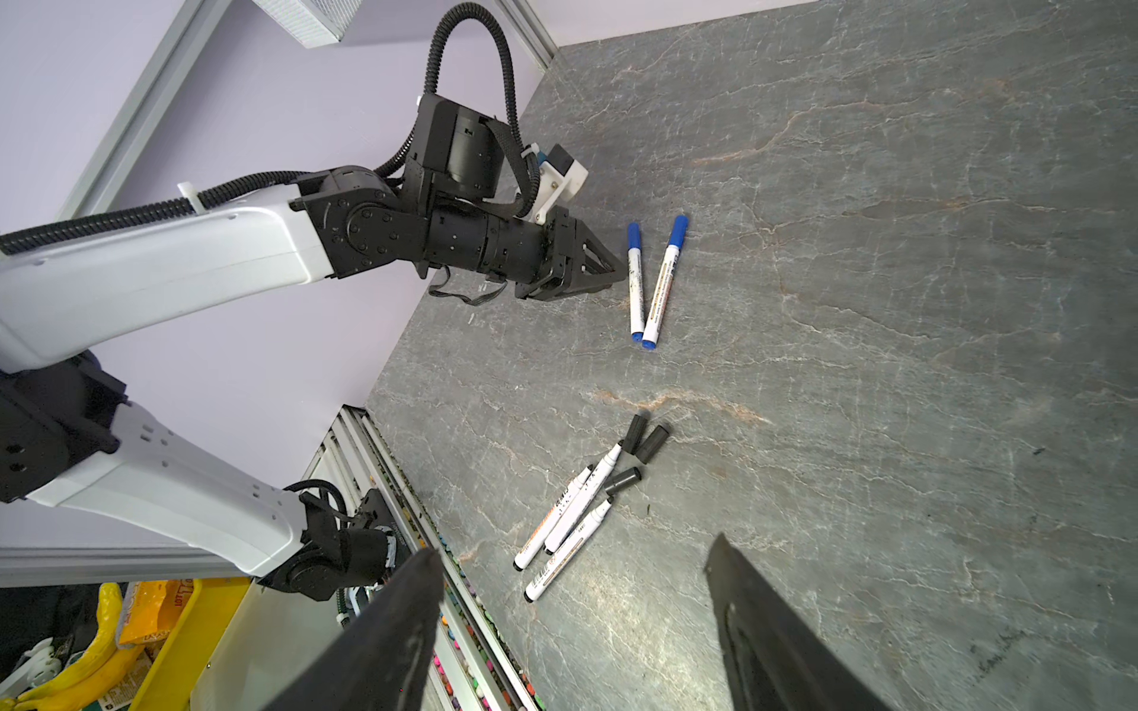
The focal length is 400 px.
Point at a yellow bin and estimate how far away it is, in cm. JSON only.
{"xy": [178, 640], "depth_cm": 66.7}
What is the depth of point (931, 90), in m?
0.330
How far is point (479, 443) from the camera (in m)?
0.503
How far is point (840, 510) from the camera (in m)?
0.275
